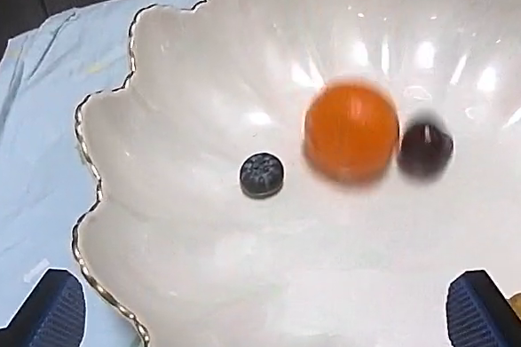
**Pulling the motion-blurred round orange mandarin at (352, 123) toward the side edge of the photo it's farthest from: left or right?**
left

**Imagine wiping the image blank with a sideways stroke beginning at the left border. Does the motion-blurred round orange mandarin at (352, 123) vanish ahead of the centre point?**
no

